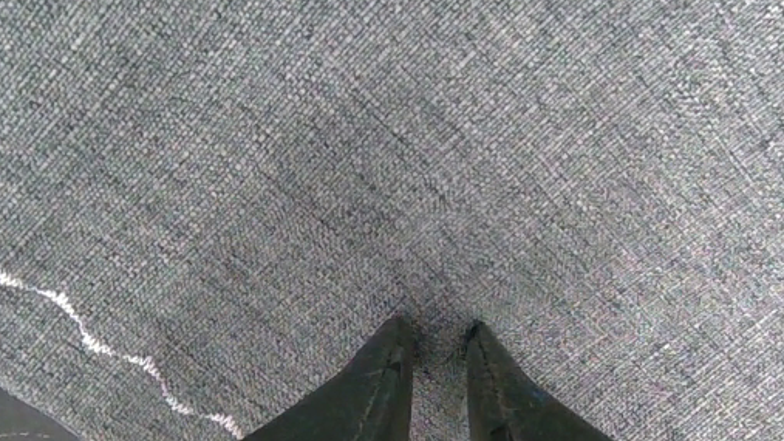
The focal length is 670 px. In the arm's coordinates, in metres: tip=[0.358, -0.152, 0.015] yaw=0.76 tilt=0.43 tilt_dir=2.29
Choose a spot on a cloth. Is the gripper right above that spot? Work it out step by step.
Cloth: at (670, 121)
Where the gripper would land: (436, 331)
Offset right in the picture ≈ 0.045 m
Offset up in the picture ≈ 0.048 m
Picture right, in the arm's axes = (cos(yaw), sin(yaw)) = (cos(0.76), sin(0.76)) = (0.725, 0.689)
Picture up, in the arm's axes = (-sin(yaw), cos(yaw)) = (-0.689, 0.725)
Move = offset right × picture right + offset up × picture up = 0.045 × (0.725, 0.689) + 0.048 × (-0.689, 0.725) = (0.000, 0.066) m
Goal = tip + move = (0.358, -0.152) + (0.000, 0.066) = (0.358, -0.086) m
Length of the move = √(0.000² + 0.066²) = 0.066 m
Lined up (within 0.02 m)? 0.066 ≥ 0.02, so no
